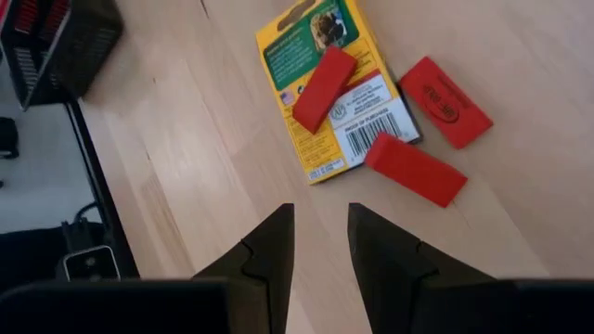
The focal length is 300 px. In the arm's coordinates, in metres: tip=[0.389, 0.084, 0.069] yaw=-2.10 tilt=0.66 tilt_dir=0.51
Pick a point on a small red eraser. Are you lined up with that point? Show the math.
Small red eraser: at (452, 111)
Where the gripper would land if it went straight down: (390, 193)
Offset right in the picture: about 0.033 m
Offset up in the picture: about 0.043 m
Picture right, in the arm's axes = (cos(yaw), sin(yaw)) = (cos(-2.10), sin(-2.10)) = (-0.505, -0.863)
Picture up, in the arm's axes = (-sin(yaw), cos(yaw)) = (0.863, -0.505)
Move = offset right * picture right + offset up * picture up = 0.033 * (-0.505, -0.863) + 0.043 * (0.863, -0.505) = (0.020, -0.050) m
New position = tip + move = (0.389, 0.084) + (0.020, -0.050) = (0.409, 0.034) m
Length of the move = sqrt(0.020^2 + (-0.050)^2) = 0.054 m
Lined up (within 0.02 m)? 0.054 >= 0.02, so no
